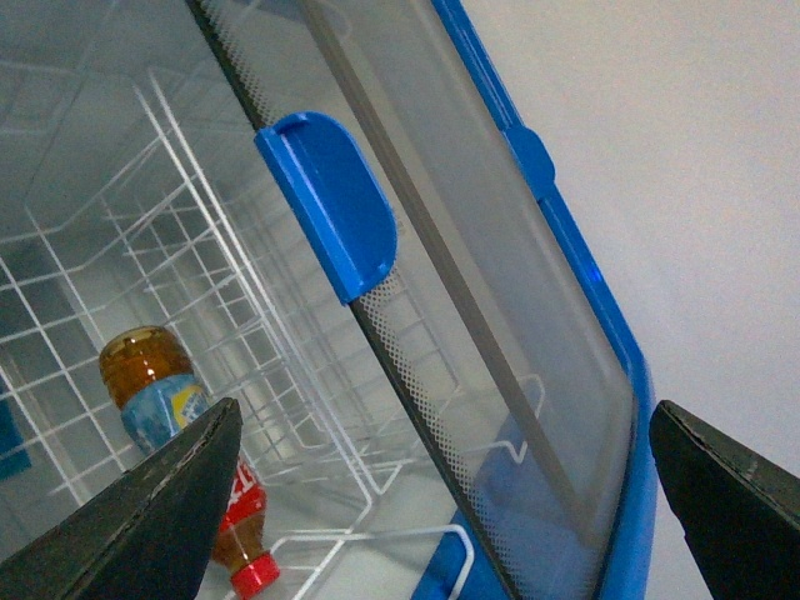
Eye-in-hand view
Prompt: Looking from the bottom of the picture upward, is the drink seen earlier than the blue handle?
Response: yes

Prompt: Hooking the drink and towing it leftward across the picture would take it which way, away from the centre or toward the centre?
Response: away from the centre

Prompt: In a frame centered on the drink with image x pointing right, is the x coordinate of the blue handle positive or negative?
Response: positive

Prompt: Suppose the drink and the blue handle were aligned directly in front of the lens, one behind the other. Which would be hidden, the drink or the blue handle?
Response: the drink

